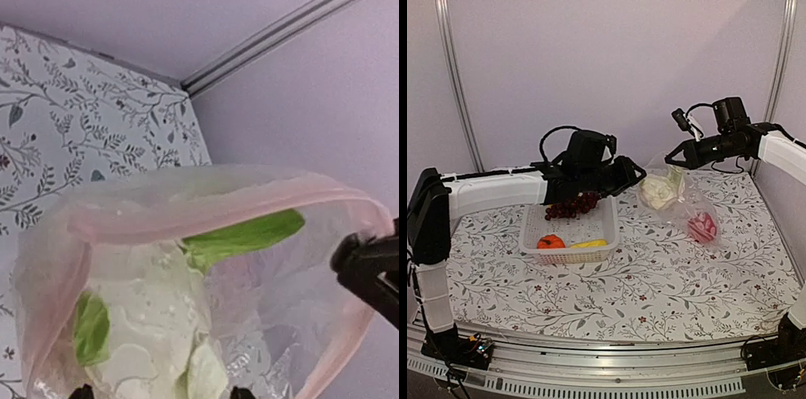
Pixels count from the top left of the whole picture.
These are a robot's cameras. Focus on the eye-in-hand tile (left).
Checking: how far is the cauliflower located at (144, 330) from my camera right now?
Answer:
153 millimetres
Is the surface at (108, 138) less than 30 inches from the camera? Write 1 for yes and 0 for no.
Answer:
1
